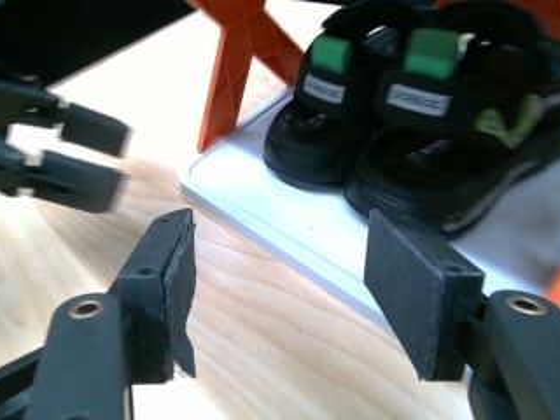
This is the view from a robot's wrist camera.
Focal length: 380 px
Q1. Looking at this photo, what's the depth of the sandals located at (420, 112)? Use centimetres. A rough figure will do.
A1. The depth is 20 centimetres.

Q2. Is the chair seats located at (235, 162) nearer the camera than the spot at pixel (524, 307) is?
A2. I can't spot any chair seats.

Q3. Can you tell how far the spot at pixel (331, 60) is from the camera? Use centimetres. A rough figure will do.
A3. I'd estimate 22 centimetres.

